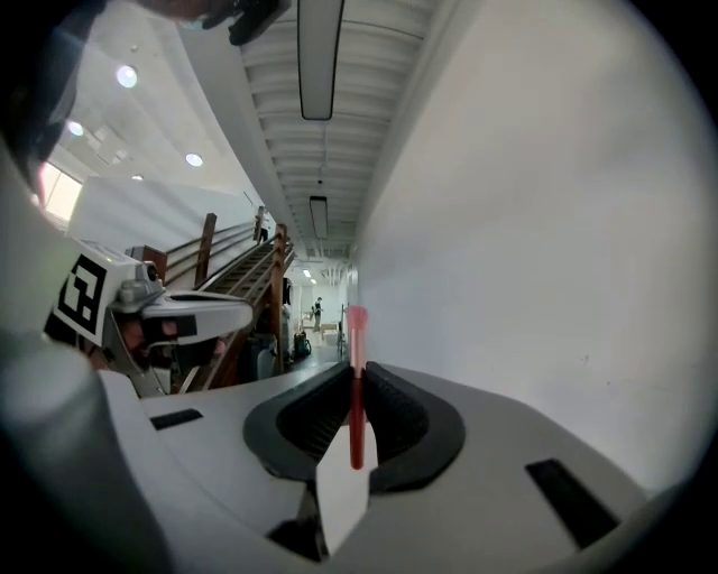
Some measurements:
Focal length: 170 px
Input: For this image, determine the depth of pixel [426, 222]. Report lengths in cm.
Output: about 74 cm
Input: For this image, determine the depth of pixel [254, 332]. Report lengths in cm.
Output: about 180 cm
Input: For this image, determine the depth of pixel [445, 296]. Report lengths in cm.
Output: about 62 cm
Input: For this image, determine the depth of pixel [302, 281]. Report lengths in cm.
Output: about 411 cm
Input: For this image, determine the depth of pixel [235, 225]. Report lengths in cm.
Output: about 310 cm
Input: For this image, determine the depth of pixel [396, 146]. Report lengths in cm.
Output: about 103 cm
